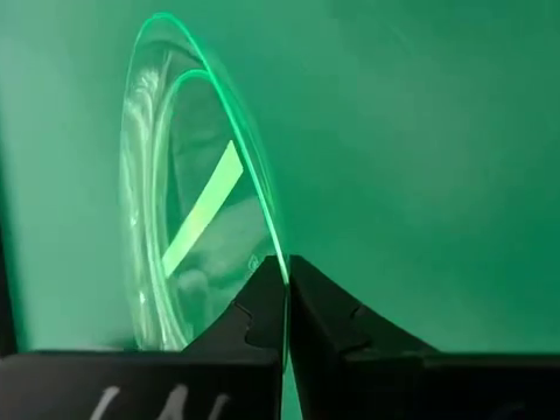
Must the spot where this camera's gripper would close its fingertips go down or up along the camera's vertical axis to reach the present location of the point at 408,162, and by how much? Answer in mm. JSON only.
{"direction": "up", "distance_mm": 41}

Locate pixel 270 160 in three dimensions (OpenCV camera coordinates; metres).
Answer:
(-0.006, -0.027, 0.205)

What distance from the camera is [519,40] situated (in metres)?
0.153

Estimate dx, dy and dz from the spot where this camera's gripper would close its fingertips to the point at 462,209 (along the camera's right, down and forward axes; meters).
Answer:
(0.074, -0.020, 0.053)

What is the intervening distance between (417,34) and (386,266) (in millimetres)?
103

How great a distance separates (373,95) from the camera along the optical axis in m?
0.179

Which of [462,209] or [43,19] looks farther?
[43,19]

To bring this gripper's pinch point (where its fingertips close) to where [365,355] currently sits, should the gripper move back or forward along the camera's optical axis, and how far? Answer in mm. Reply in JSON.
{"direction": "back", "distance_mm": 53}

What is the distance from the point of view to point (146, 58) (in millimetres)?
248

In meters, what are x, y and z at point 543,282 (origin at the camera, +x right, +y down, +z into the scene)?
(0.099, 0.028, 0.150)

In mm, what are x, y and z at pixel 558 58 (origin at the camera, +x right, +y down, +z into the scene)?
(102, -55, 147)

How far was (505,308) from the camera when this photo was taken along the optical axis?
0.156m

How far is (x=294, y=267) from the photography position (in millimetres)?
98

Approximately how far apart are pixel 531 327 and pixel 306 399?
0.373 ft

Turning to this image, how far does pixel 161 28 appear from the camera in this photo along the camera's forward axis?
9.54 inches

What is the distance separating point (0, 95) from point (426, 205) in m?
0.396

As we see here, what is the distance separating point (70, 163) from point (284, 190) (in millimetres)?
193

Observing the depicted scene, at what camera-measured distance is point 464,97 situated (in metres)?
0.162

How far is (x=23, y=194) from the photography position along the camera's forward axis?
0.324 m

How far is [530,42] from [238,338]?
0.160 metres

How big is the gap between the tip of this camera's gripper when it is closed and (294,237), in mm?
89

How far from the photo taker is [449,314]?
16.5 centimetres

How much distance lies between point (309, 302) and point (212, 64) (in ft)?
0.604

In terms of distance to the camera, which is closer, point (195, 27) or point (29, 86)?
point (195, 27)

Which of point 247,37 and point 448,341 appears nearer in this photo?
point 448,341

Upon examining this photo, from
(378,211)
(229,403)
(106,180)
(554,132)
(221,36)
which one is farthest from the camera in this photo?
(106,180)

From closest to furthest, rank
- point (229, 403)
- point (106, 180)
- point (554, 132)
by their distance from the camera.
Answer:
point (229, 403) → point (554, 132) → point (106, 180)
